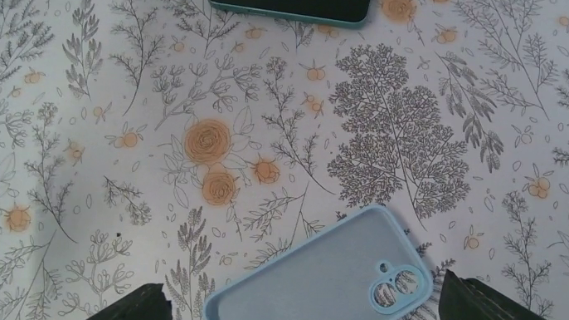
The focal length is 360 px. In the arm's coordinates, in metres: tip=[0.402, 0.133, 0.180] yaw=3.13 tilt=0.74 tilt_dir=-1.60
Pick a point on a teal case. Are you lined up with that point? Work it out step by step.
Teal case: at (291, 317)
Going straight down, the gripper lands at: (312, 290)
Error right in the image: about -0.015 m
Error up in the image: about -0.018 m
Image right, in the arm's axes = (cos(yaw), sin(yaw)) = (cos(3.13), sin(3.13)) = (-1.000, 0.012)
Image up, in the arm's axes = (-sin(yaw), cos(yaw)) = (-0.012, -1.000)
Move = error right * image right + error up * image up = -0.015 * (-1.000, 0.012) + (-0.018) * (-0.012, -1.000) = (0.015, 0.018) m
Goal = tip + move = (0.402, 0.133) + (0.015, 0.018) = (0.417, 0.151) m
Distance to move = sqrt(0.015^2 + 0.018^2) = 0.023 m
Lined up (within 0.02 m)? 0.023 >= 0.02, so no
